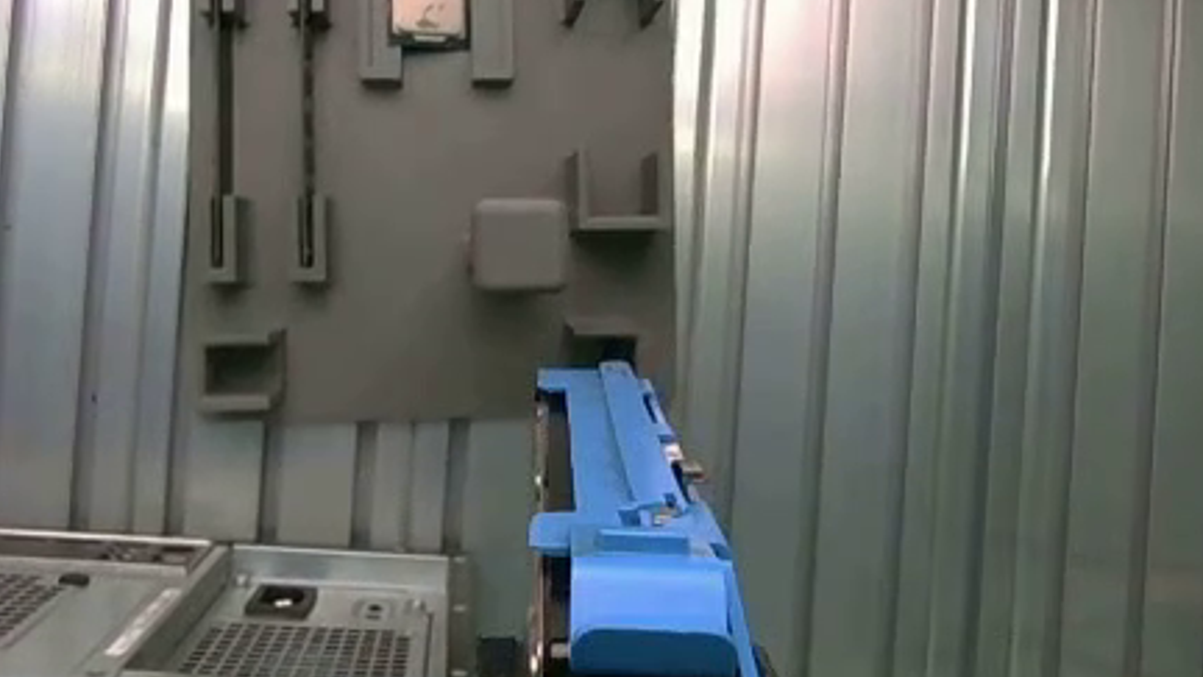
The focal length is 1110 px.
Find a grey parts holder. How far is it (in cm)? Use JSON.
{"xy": [433, 146], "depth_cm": 47.6}
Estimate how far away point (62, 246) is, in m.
0.471
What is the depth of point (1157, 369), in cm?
51.5
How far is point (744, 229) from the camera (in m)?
0.501
